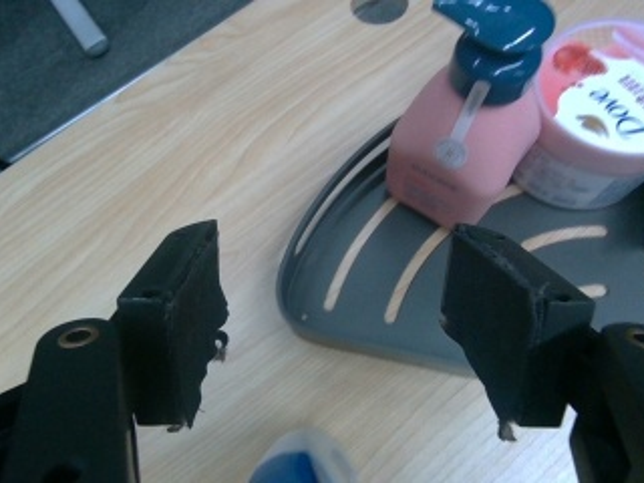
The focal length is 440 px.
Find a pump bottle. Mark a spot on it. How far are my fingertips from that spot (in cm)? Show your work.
Where the fingertips would meet: at (331, 270), depth ~ 11.4 cm
Pump bottle: at (467, 129), depth ~ 21.4 cm
Forward = object depth - fingertip depth = 21.4 - 11.4 = 10.0 cm
Right of the fingertips ~ 7.6 cm
Down from the fingertips ~ -6.3 cm
Distance = sqrt(forward**2 + right**2 + down**2) = sqrt(10.0**2 + 7.6**2 + (-6.3)**2) = 14.1 cm
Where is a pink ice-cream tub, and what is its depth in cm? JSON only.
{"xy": [626, 77], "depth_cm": 24.5}
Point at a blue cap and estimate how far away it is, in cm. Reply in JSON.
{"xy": [508, 25], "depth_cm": 17.7}
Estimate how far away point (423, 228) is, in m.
0.30
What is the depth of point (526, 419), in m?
0.08
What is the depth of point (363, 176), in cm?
31.8
